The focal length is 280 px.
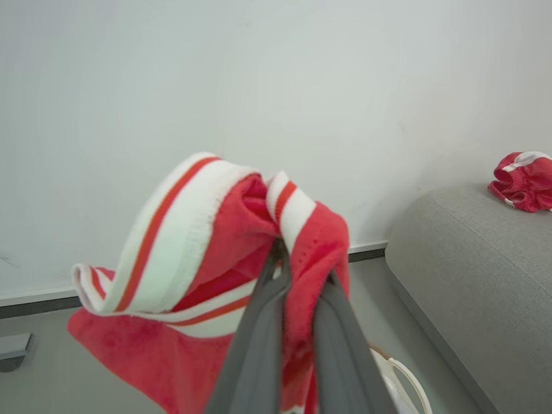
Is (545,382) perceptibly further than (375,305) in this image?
No

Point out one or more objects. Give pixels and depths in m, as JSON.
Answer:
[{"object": "seat", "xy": [526, 275], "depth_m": 0.429}]

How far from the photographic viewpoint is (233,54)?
19.86 inches

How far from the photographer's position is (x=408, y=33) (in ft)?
1.836

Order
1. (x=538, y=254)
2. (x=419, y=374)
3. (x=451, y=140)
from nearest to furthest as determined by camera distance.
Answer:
(x=538, y=254) < (x=419, y=374) < (x=451, y=140)

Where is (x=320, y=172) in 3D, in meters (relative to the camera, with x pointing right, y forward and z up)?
(0.110, 0.684, 0.083)

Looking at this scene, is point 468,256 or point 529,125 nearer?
point 468,256

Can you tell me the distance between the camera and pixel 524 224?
502 millimetres

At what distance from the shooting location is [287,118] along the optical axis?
1.937 feet

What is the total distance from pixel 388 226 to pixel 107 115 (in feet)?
2.522

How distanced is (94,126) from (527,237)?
80.4cm

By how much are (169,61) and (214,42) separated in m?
0.082

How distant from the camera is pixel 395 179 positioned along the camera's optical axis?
0.758 meters

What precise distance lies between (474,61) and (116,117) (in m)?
0.774

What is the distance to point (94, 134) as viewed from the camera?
0.513 m

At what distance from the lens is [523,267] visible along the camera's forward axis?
17.28 inches

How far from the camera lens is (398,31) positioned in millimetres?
553

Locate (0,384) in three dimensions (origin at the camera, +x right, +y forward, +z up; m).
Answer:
(-0.550, 0.530, -0.352)
